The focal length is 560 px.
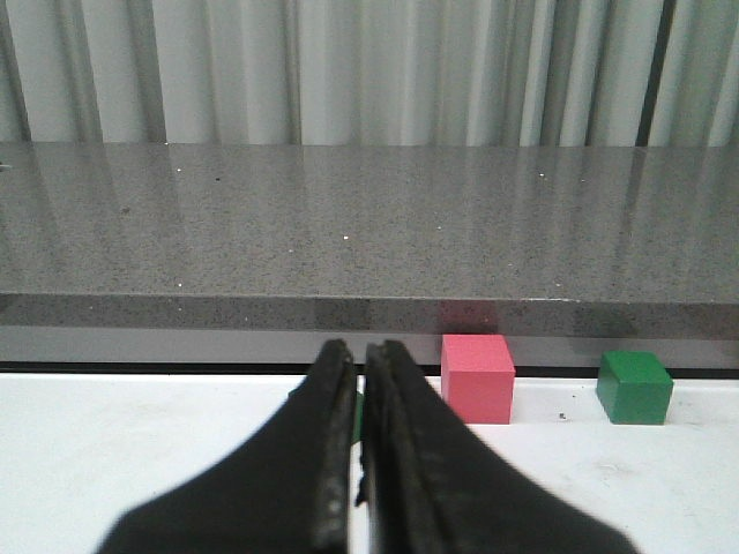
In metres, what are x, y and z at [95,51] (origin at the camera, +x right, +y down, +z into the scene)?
(-0.524, -0.381, 1.088)

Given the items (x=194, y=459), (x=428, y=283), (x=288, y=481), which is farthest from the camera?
(x=428, y=283)

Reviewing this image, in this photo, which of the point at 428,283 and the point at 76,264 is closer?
the point at 428,283

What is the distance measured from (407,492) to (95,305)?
580 millimetres

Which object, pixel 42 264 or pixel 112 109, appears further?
pixel 112 109

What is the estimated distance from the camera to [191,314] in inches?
22.94

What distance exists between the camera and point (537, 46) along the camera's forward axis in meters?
1.065

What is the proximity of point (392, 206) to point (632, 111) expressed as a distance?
1.975 ft

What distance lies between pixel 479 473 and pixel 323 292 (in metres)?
0.508

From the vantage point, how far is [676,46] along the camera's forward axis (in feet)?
3.482

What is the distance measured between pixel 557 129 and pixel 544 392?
73.0 centimetres

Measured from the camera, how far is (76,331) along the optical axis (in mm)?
598

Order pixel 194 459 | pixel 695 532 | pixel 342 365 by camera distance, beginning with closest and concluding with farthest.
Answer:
pixel 342 365 < pixel 695 532 < pixel 194 459

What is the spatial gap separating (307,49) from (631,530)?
3.096 ft

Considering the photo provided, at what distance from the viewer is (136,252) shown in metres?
0.669

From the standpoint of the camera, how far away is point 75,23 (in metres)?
1.099

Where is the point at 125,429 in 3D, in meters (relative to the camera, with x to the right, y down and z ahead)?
(-0.228, 0.166, 0.531)

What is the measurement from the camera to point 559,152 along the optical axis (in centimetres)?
108.6

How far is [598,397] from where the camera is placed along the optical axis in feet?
1.853

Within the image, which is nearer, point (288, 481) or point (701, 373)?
point (288, 481)

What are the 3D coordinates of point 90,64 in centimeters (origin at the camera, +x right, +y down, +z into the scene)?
(-54.8, -36.7, 112.0)

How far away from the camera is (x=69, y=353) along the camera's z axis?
2.009 ft

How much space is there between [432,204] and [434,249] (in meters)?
0.159
